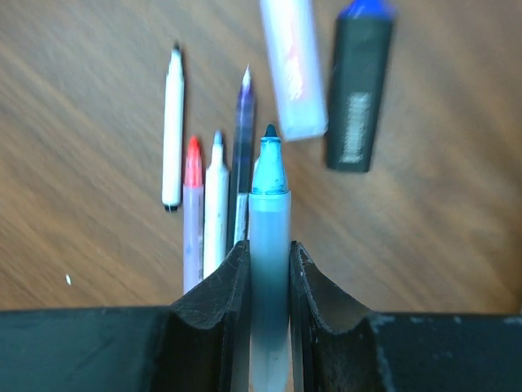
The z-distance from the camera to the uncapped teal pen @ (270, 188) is 12.9 centimeters.
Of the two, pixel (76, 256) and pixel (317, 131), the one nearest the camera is pixel (317, 131).
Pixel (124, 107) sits 19.2 centimeters from the camera.
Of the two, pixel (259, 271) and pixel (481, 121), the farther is pixel (481, 121).
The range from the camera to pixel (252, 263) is 12.9 centimeters.
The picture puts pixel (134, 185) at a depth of 20.2 centimeters.
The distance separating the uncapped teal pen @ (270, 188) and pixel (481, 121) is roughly 12.7 centimeters.
